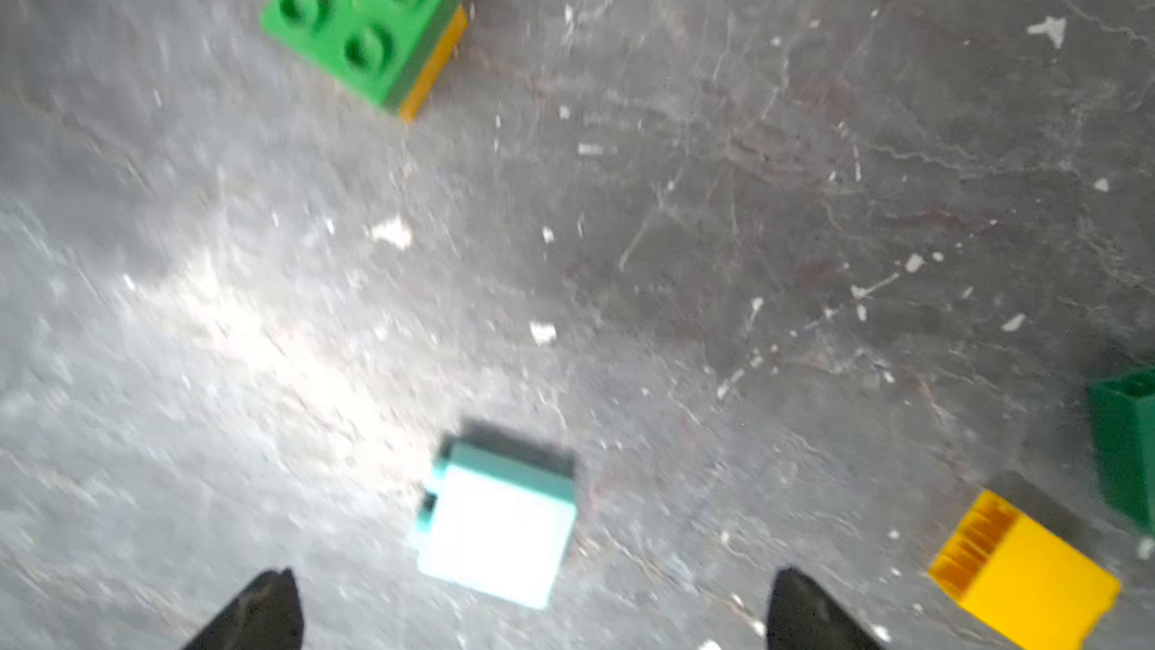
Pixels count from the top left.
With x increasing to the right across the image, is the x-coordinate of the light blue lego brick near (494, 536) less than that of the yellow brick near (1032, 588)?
yes
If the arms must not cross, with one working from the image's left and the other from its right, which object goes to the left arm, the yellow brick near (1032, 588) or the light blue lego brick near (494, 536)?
the light blue lego brick
